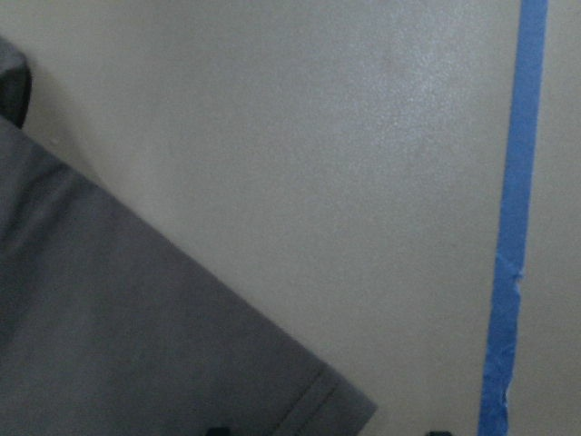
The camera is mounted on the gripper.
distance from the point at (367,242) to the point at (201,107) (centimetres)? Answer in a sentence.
The actual distance between the point at (367,242) and the point at (201,107) is close to 8.2 centimetres.
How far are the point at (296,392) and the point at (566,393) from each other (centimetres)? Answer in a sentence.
Measured point to point, the point at (296,392) and the point at (566,393) are 9.4 centimetres apart.
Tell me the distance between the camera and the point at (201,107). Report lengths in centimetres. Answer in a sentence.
The range from the camera to the point at (201,107) is 16.4 centimetres.
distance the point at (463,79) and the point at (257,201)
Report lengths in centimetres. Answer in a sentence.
Going straight from the point at (463,79) to the point at (257,201) covers 9.2 centimetres.
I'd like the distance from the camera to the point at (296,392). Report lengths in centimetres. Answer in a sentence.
Along the camera's viewing axis, the point at (296,392) is 14.8 centimetres out.
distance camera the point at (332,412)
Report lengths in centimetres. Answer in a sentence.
The range from the camera to the point at (332,412) is 14.6 centimetres.
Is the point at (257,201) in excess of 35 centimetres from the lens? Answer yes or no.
No.
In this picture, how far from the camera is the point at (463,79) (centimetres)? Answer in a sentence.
Seen from the camera, the point at (463,79) lies at a depth of 16.1 centimetres.
